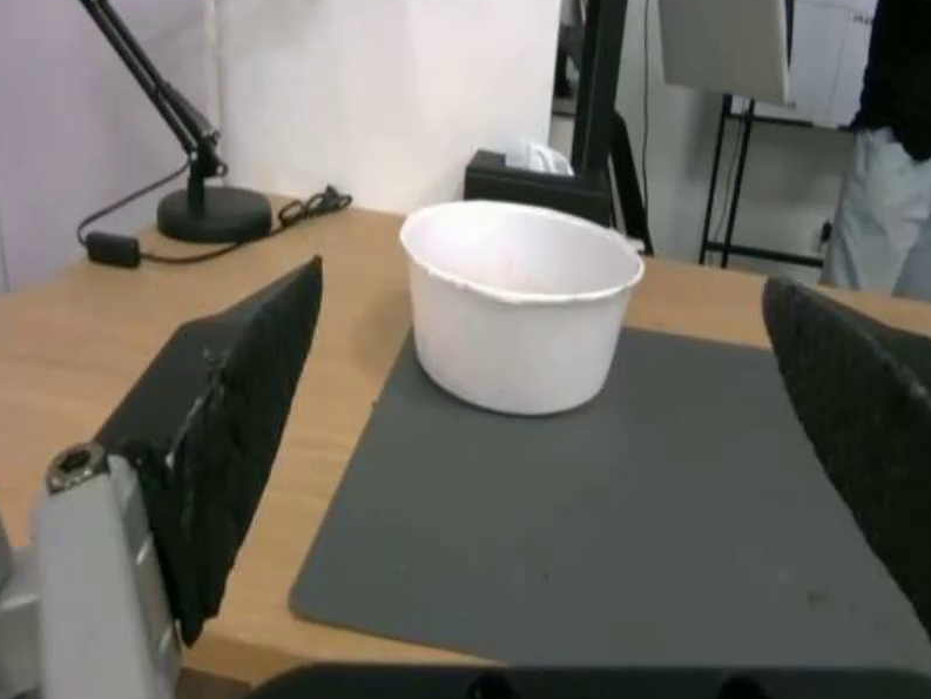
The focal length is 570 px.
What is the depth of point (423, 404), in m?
0.490
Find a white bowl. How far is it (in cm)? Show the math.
Location: (533, 311)
Edge pixels: (410, 282), (617, 334)
Span in the image = sqrt((617 - 410)^2 + (334 - 282)^2) = 213 px
Real span ≈ 18.0 cm
Depth = focal length * real span / span in the image = 570 * 18.0 / 213 = 48.2 cm
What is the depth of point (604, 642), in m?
0.322
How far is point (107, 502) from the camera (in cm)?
6.9
